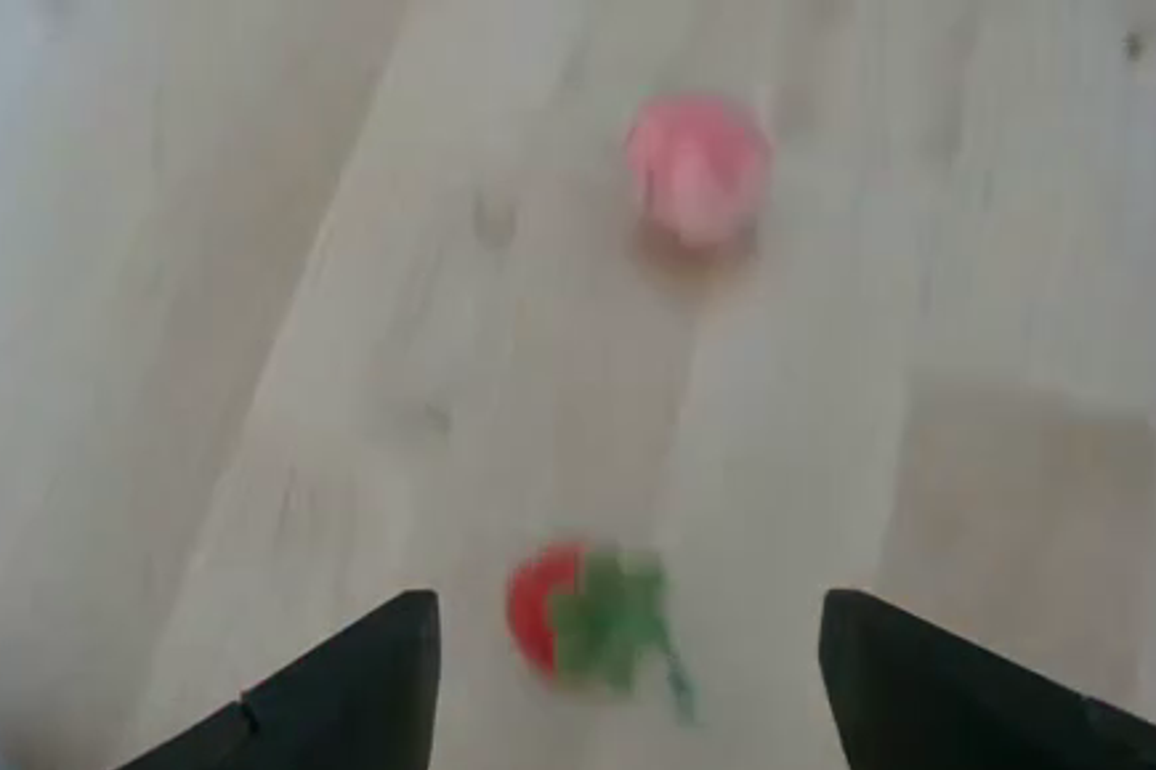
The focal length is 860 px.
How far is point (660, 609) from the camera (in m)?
0.17
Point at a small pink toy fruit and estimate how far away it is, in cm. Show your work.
Position in the image: (697, 150)
Opposite edges: (697, 94), (697, 248)
Size in the image = 248 − 94 = 154 px
Real size ≈ 3.2 cm
Distance = focal length × real size ÷ size in the image = 860 × 3.2 ÷ 154 = 17.9 cm
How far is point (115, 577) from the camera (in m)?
0.19
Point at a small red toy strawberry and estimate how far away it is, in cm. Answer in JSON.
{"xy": [585, 593], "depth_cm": 16.0}
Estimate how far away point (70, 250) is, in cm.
21.3
